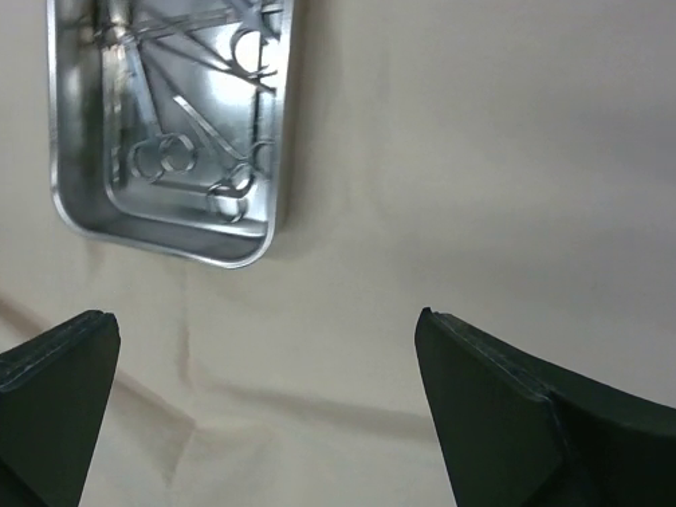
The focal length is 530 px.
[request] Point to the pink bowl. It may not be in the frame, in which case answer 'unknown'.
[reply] unknown
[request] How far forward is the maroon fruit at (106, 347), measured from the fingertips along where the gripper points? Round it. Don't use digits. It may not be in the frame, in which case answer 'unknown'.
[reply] unknown
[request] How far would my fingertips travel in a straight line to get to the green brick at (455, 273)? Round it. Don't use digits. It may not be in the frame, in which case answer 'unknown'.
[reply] unknown
